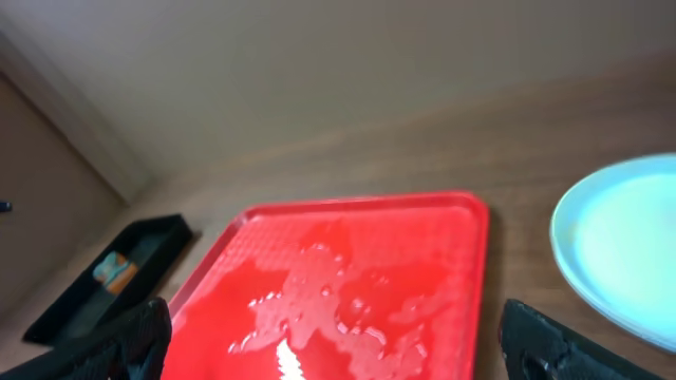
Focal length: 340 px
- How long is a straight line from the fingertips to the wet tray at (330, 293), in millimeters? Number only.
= 299
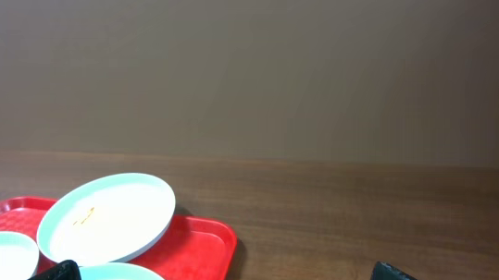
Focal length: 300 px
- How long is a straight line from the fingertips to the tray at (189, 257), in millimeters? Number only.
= 284
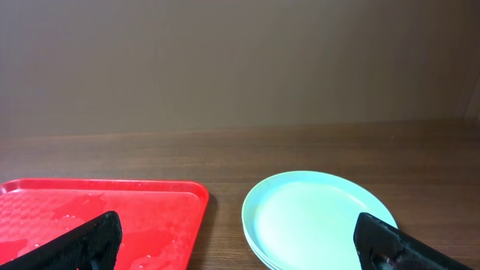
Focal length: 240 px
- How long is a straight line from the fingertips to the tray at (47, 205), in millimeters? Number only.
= 441
